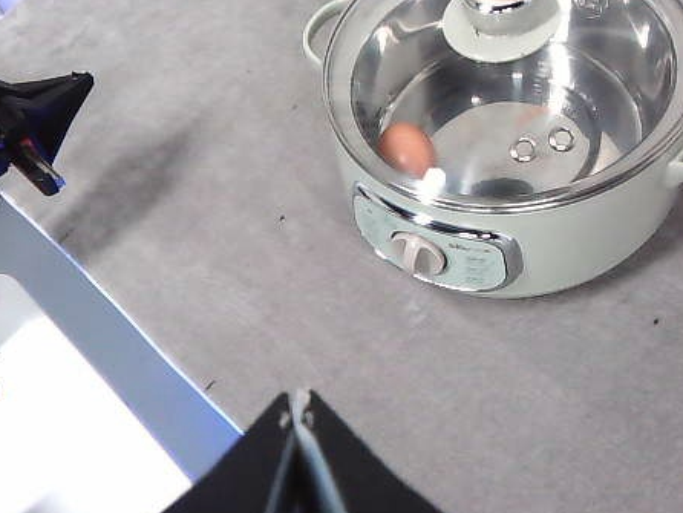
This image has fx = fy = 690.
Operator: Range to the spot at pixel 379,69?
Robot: Roughly 53.5 centimetres.
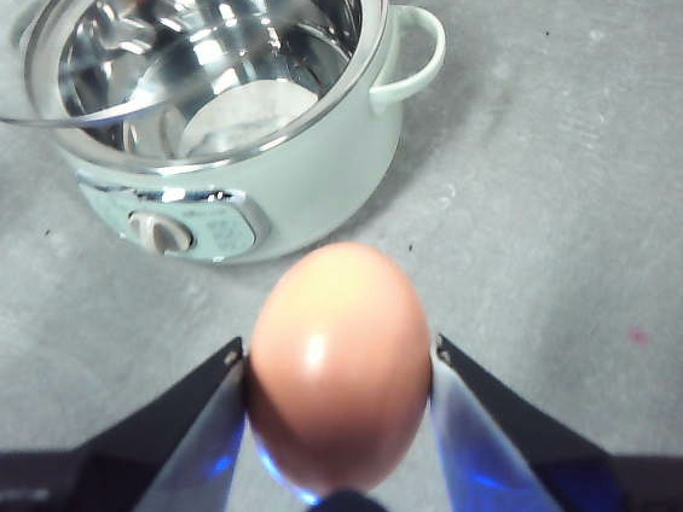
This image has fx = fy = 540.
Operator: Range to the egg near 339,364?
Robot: Roughly 10.6 centimetres.
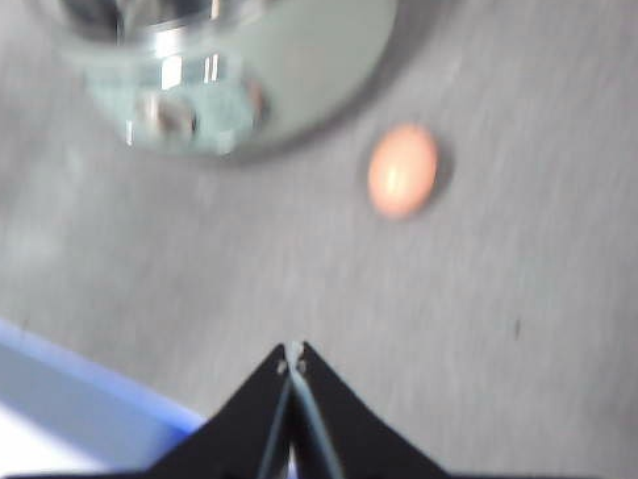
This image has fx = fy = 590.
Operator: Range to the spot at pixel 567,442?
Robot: Roughly 32.4 centimetres.
